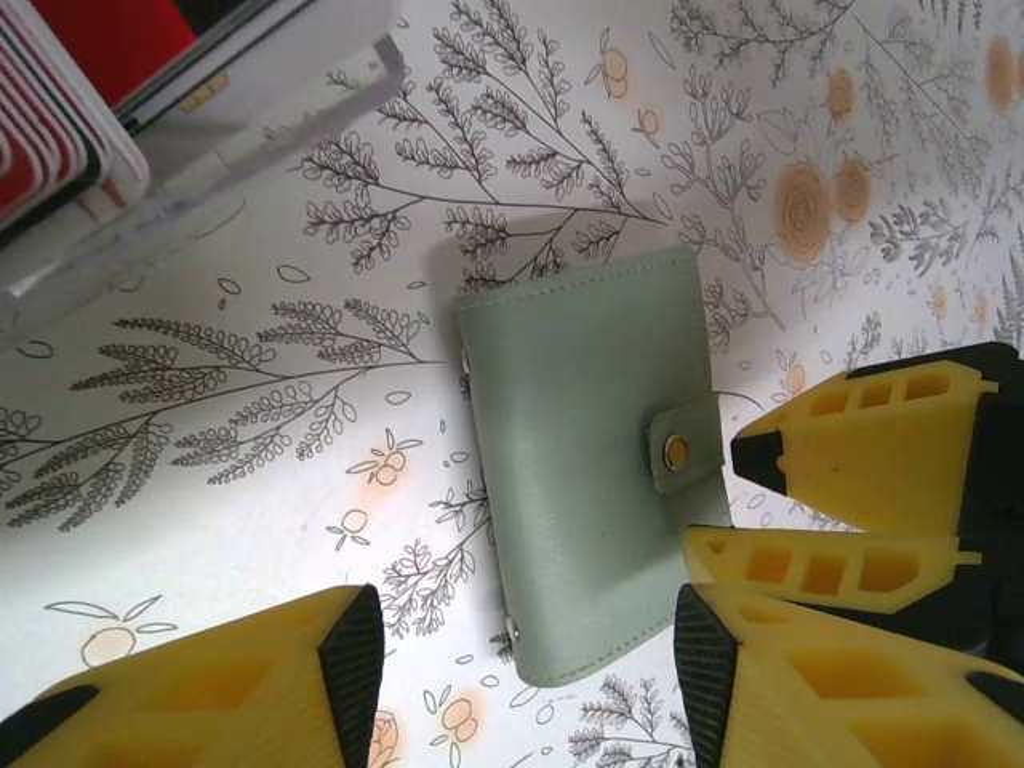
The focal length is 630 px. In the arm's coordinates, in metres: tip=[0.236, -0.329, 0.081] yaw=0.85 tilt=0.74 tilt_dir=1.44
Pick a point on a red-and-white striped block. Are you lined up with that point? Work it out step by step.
Red-and-white striped block: at (40, 144)
Going straight down, the gripper lands at: (358, 519)
Offset right in the picture ≈ -0.056 m
Offset up in the picture ≈ 0.060 m
Picture right, in the arm's axes = (cos(yaw), sin(yaw)) = (cos(0.85), sin(0.85)) = (0.660, 0.751)
Picture up, in the arm's axes = (-sin(yaw), cos(yaw)) = (-0.751, 0.660)
Move = offset right × picture right + offset up × picture up = -0.056 × (0.660, 0.751) + 0.060 × (-0.751, 0.660) = (-0.082, -0.002) m
Target = tip + move = (0.236, -0.329) + (-0.082, -0.002) = (0.154, -0.331) m
Length of the move = √((-0.082)² + (-0.002)²) = 0.082 m
Lined up (within 0.02 m)? 0.082 ≥ 0.02, so no
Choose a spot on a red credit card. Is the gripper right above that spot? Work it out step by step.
Red credit card: at (112, 36)
Going straight down, the gripper lands at: (358, 519)
Offset right in the picture ≈ -0.049 m
Offset up in the picture ≈ 0.074 m
Picture right, in the arm's axes = (cos(yaw), sin(yaw)) = (cos(0.85), sin(0.85)) = (0.660, 0.751)
Picture up, in the arm's axes = (-sin(yaw), cos(yaw)) = (-0.751, 0.660)
Move = offset right × picture right + offset up × picture up = -0.049 × (0.660, 0.751) + 0.074 × (-0.751, 0.660) = (-0.088, 0.012) m
Target = tip + move = (0.236, -0.329) + (-0.088, 0.012) = (0.148, -0.317) m
Length of the move = √((-0.088)² + 0.012²) = 0.089 m
Lined up (within 0.02 m)? 0.089 ≥ 0.02, so no
